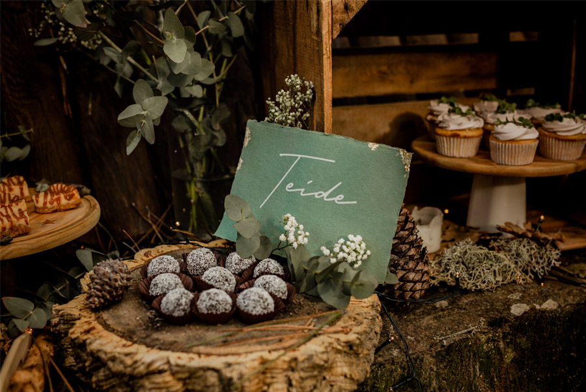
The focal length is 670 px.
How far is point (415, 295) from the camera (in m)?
0.78
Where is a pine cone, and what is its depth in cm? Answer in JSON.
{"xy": [408, 260], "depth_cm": 75.3}
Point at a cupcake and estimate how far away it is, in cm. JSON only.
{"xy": [514, 142], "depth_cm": 90.6}
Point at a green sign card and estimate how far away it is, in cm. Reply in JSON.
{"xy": [322, 187], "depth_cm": 70.8}
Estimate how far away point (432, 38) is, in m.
1.07
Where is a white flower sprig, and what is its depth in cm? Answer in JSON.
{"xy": [291, 104], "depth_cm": 74.8}
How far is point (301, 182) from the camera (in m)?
0.72
